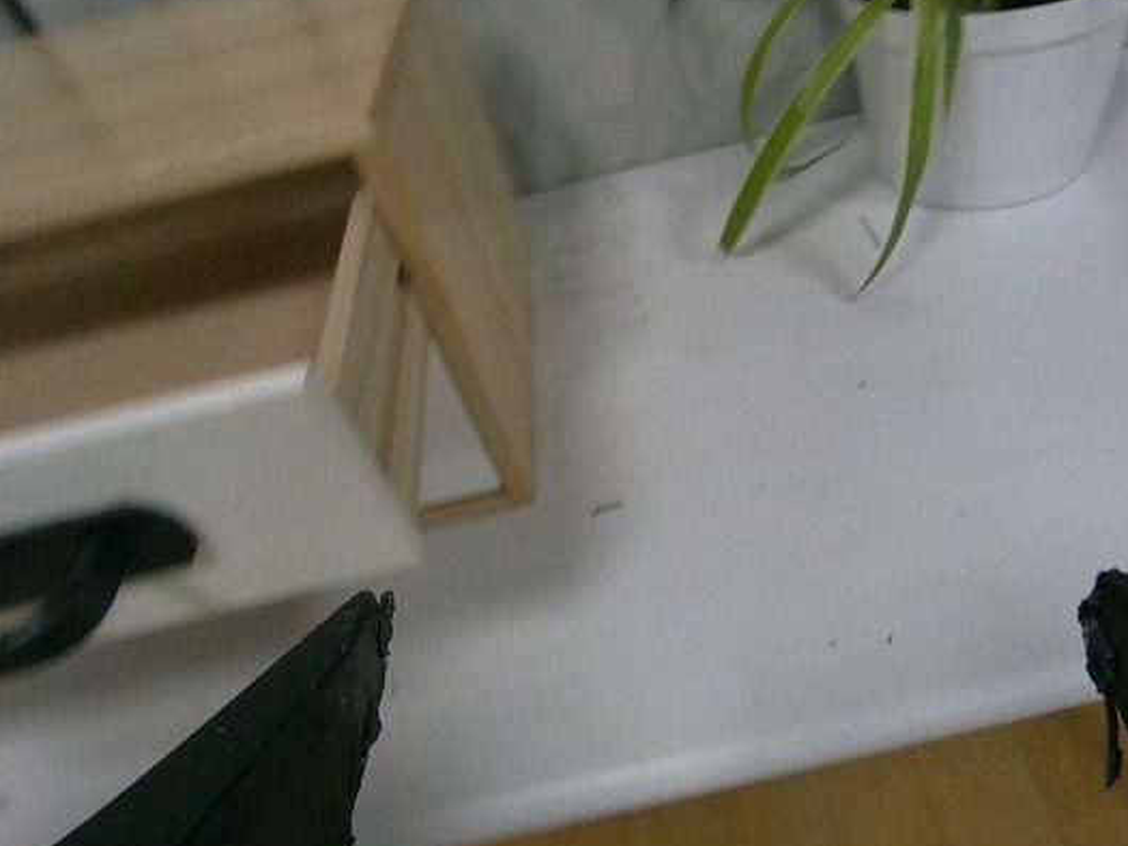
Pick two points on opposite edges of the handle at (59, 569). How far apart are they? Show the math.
Actual span ≈ 3.3 cm
Opposite edges: (47, 524), (80, 642)
Span in pixels = √((80 − 47)² + (642 − 524)²) = 123 px
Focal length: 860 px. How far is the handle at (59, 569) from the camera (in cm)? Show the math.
Distance = focal length × actual span ÷ span in pixels = 860 × 3.3 ÷ 123 = 23.1 cm
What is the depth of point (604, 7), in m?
0.579
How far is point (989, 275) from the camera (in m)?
0.500
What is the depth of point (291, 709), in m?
0.078
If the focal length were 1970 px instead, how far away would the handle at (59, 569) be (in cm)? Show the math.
Distance = focal length × actual span ÷ span in pixels = 1970 × 3.3 ÷ 123 = 52.9 cm
